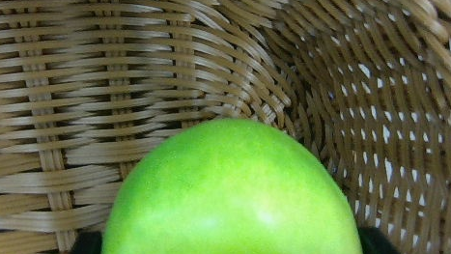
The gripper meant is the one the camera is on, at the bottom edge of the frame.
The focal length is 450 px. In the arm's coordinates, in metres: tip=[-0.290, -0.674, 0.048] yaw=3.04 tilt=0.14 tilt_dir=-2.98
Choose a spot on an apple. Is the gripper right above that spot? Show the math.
Apple: at (231, 220)
Where the gripper would land: (226, 242)
Error right in the picture ≈ -0.006 m
Error up in the picture ≈ 0.023 m
Picture right, in the arm's axes = (cos(yaw), sin(yaw)) = (cos(3.04), sin(3.04)) = (-0.995, 0.101)
Picture up, in the arm's axes = (-sin(yaw), cos(yaw)) = (-0.101, -0.995)
Move = error right × picture right + error up × picture up = -0.006 × (-0.995, 0.101) + 0.023 × (-0.101, -0.995) = (0.004, -0.023) m
Target = tip + move = (-0.290, -0.674) + (0.004, -0.023) = (-0.286, -0.697) m
Distance to move = √(0.004² + (-0.023)²) = 0.023 m
Lined up (within 0.02 m)? 0.023 ≥ 0.02, so no
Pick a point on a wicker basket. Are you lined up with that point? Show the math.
Wicker basket: at (87, 4)
Where the gripper would land: (226, 242)
Error right in the picture ≈ -0.048 m
Error up in the picture ≈ 0.088 m
Picture right, in the arm's axes = (cos(yaw), sin(yaw)) = (cos(3.04), sin(3.04)) = (-0.995, 0.101)
Picture up, in the arm's axes = (-sin(yaw), cos(yaw)) = (-0.101, -0.995)
Move = error right × picture right + error up × picture up = -0.048 × (-0.995, 0.101) + 0.088 × (-0.101, -0.995) = (0.039, -0.092) m
Target = tip + move = (-0.290, -0.674) + (0.039, -0.092) = (-0.251, -0.766) m
Distance to move = √(0.039² + (-0.092)²) = 0.100 m
Lined up (within 0.02 m)? 0.100 ≥ 0.02, so no
